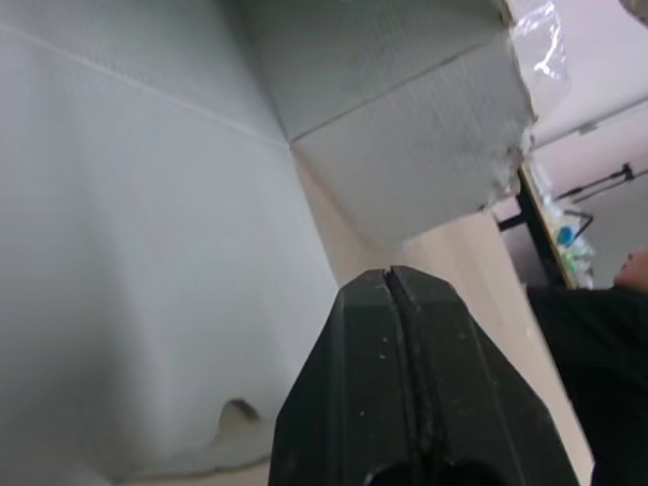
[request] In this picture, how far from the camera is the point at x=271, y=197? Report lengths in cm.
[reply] 17.8 centimetres
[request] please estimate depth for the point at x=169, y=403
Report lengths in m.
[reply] 0.102 metres
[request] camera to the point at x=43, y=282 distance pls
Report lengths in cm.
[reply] 9.0 centimetres
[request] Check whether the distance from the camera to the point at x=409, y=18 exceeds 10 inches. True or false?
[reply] false
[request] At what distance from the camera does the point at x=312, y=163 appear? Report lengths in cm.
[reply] 21.4 centimetres
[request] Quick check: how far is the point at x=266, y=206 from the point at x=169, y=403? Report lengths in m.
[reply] 0.080 metres
